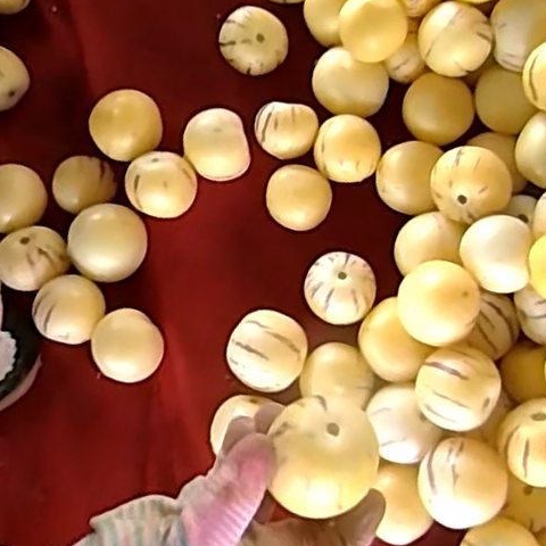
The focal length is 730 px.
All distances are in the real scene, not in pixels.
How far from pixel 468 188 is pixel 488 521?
0.204m

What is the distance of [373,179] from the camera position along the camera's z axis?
1.698 feet

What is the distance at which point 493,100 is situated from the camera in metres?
0.493

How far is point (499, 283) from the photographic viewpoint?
445mm

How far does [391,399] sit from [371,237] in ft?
0.379

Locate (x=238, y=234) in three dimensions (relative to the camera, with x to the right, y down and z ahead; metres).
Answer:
(-0.024, -0.029, 0.531)

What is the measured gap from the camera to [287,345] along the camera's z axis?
0.481m

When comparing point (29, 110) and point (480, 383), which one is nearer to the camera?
point (480, 383)

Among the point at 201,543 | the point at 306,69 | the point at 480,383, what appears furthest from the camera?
the point at 306,69

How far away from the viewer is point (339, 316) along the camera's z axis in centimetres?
48.9

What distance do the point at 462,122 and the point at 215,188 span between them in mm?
185

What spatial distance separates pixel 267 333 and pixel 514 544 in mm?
196

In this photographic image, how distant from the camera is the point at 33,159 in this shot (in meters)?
0.564

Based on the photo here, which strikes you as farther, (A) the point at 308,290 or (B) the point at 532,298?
(A) the point at 308,290

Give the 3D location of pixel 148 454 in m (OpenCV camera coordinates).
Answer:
(-0.084, 0.124, 0.527)

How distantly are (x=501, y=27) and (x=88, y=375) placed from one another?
0.378m

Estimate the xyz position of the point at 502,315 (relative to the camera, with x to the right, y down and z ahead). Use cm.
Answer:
(15.1, 2.8, 47.0)

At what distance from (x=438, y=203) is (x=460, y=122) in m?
0.068

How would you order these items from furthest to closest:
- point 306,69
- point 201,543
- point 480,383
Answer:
1. point 306,69
2. point 480,383
3. point 201,543

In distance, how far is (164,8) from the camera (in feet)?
1.889

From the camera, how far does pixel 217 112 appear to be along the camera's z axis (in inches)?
20.14

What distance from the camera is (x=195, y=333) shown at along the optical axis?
530 millimetres

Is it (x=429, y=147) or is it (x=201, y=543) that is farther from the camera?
(x=429, y=147)
